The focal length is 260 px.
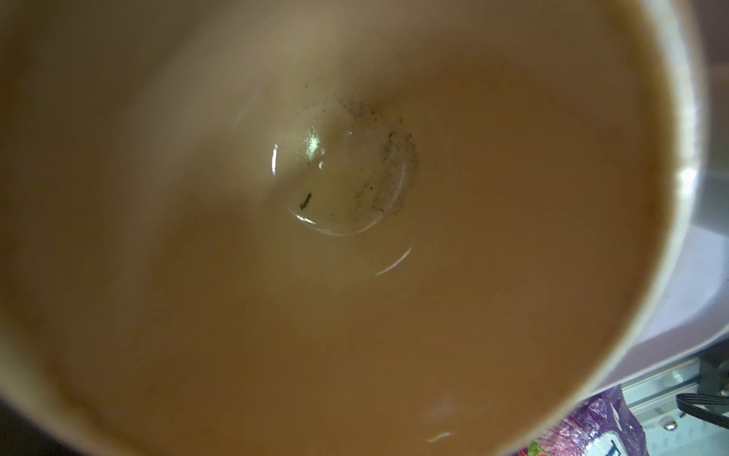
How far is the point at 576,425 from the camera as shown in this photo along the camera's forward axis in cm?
17.8

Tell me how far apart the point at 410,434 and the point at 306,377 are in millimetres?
25

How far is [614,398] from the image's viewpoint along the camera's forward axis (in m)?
0.183

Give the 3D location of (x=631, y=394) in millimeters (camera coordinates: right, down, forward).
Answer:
(215, 127, 201)

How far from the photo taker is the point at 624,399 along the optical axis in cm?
20.2

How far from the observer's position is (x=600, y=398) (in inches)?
6.91

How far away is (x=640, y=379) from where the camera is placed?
0.644 ft

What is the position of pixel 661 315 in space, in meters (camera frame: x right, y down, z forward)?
(0.194, 0.055, 0.164)

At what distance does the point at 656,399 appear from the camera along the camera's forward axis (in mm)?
205

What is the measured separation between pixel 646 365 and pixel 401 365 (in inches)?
8.38

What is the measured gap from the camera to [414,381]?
58mm

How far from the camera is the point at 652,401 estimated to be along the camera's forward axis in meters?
0.205

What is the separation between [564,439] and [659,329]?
9.4 cm

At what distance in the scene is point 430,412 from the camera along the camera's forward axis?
54 millimetres

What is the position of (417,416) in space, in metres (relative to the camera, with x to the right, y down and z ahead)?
(0.014, 0.041, 0.058)
